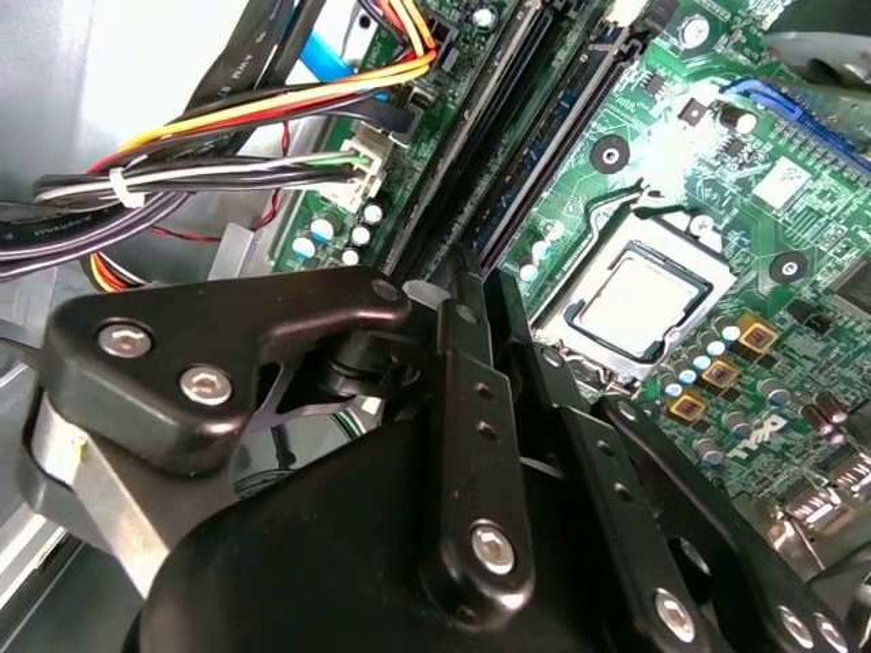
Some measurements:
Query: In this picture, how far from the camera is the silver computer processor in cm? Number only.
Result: 18.3
